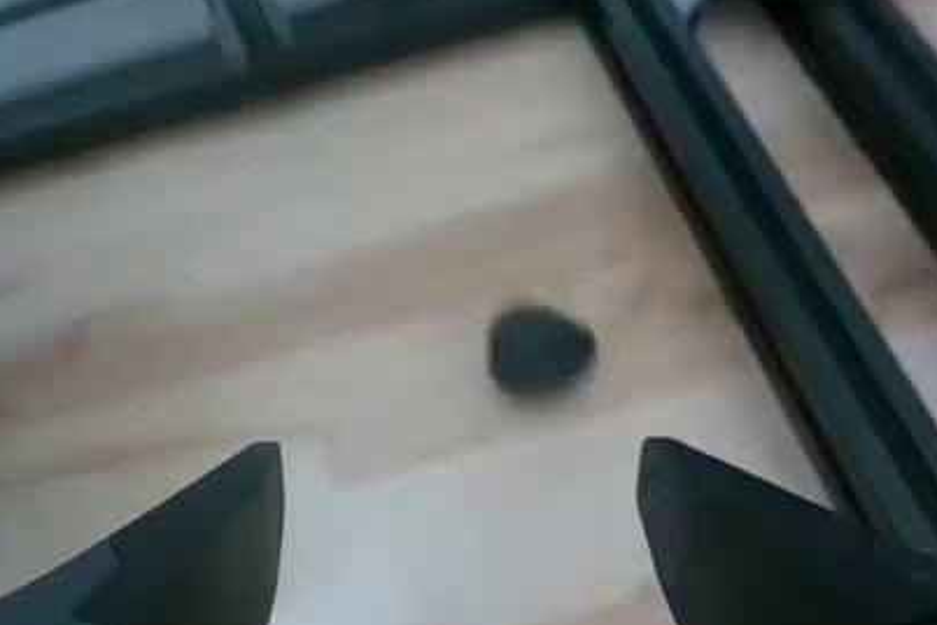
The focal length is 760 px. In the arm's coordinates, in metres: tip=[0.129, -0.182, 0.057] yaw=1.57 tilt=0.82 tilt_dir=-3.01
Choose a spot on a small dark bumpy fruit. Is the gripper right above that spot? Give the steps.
Small dark bumpy fruit: pixel (541, 346)
Going straight down, the gripper lands at: (484, 558)
Offset right in the image: about 0.017 m
Offset up in the image: about 0.051 m
Image right, in the arm's axes = (cos(yaw), sin(yaw)) = (cos(1.57), sin(1.57)) = (0.001, 1.000)
Image up, in the arm's axes = (-sin(yaw), cos(yaw)) = (-1.000, 0.001)
Move = offset right * image right + offset up * image up = 0.017 * (0.001, 1.000) + 0.051 * (-1.000, 0.001) = (-0.051, 0.017) m
New position = tip + move = (0.129, -0.182) + (-0.051, 0.017) = (0.078, -0.165) m
Distance to move = sqrt((-0.051)^2 + 0.017^2) = 0.054 m
Lined up (within 0.02 m)? 0.054 >= 0.02, so no
